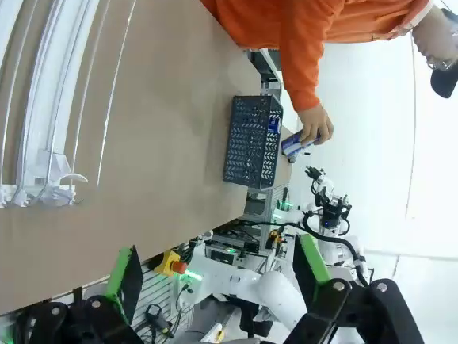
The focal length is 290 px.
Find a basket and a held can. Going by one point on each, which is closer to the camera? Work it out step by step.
Basket: at (252, 142), depth ~ 85.0 cm
Held can: at (295, 144), depth ~ 73.6 cm
Compare the depths: 73.6 < 85.0
Closer: held can
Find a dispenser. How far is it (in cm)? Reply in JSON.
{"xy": [49, 82], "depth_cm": 30.3}
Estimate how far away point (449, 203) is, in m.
3.383
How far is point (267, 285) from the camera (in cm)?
84.7
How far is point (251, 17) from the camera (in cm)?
71.6
